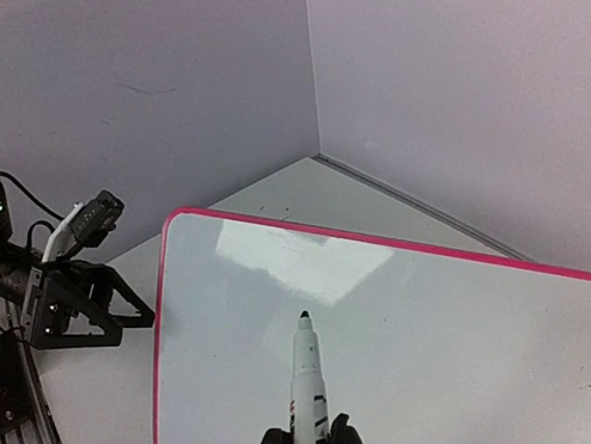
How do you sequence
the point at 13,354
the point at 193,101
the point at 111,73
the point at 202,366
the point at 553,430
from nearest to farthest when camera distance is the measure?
the point at 553,430 < the point at 202,366 < the point at 13,354 < the point at 111,73 < the point at 193,101

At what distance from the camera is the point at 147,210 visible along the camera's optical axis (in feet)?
2.531

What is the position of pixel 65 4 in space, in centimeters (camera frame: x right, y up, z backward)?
(-35.8, 34.0, -51.2)

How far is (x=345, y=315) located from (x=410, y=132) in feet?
1.748

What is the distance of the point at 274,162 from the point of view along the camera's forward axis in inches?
36.48

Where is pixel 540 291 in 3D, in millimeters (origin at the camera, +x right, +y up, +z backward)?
(165, -46, -242)

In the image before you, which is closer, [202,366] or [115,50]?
[202,366]

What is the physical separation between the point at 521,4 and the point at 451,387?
48.7 centimetres

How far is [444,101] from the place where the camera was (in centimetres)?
63.8

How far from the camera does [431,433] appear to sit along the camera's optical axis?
26.8cm

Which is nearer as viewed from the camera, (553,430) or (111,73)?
(553,430)

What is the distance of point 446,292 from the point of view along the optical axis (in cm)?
26.6

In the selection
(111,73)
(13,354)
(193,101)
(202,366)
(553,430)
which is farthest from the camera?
(193,101)

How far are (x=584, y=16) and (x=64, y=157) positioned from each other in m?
0.800

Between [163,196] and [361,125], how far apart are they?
429 mm

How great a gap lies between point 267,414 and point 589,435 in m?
0.261

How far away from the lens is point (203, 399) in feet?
1.121

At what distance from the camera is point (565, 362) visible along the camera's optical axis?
233mm

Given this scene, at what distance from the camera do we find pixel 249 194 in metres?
0.861

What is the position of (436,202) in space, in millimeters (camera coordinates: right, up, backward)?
(271, 38, -764)

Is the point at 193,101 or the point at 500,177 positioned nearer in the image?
the point at 500,177

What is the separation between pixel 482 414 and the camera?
25.5cm

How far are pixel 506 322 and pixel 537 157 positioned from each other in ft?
1.313
